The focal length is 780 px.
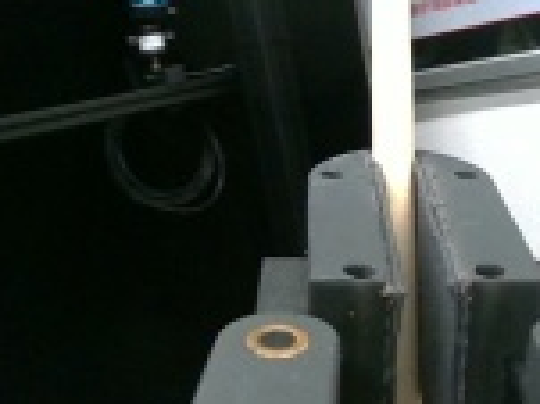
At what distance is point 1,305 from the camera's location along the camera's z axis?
134.7 cm

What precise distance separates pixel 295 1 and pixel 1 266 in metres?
0.71

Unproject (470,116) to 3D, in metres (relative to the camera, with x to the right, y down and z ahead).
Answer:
(0.414, -0.178, 1.576)

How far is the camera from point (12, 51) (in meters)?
1.33

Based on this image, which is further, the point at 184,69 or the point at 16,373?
the point at 184,69

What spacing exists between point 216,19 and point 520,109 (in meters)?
0.62

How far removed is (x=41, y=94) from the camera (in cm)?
136.2

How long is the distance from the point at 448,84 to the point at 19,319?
3.055 ft

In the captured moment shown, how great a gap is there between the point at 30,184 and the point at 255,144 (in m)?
0.42

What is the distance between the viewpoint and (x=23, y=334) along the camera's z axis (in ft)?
4.50

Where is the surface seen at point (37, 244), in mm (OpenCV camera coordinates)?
(-400, 73, 1384)

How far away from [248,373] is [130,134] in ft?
4.80

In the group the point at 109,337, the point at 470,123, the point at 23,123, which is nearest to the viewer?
the point at 23,123

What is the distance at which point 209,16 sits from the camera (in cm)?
152.9

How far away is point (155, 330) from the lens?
1534 millimetres

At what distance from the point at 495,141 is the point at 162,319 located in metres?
0.75

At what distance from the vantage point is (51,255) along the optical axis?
1.40 meters

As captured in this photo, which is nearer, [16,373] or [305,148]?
[16,373]

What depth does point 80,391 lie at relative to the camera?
1.44 m

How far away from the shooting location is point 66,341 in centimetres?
141.9

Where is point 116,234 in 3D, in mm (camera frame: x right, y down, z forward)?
(-284, 58, 1483)

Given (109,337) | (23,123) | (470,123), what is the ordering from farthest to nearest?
1. (470,123)
2. (109,337)
3. (23,123)

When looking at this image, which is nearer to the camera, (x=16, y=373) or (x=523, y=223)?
(x=16, y=373)
